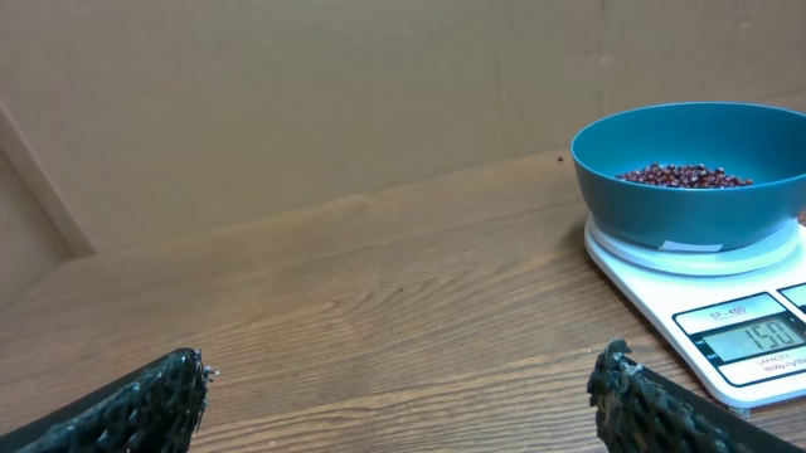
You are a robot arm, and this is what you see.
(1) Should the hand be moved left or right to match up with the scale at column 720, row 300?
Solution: Right.
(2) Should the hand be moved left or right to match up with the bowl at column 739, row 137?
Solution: Right.
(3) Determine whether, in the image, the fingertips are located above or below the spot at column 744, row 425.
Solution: The fingertips appear above the spot at column 744, row 425 in the image.
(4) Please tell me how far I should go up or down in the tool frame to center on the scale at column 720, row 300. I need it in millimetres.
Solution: It's 92 mm down in the gripper's frame.
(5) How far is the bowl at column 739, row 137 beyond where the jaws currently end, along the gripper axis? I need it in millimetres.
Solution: About 273 mm along the axis.
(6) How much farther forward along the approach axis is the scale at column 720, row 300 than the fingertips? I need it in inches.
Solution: About 6.1 in, forward only.
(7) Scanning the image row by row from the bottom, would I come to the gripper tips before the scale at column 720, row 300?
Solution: Yes.
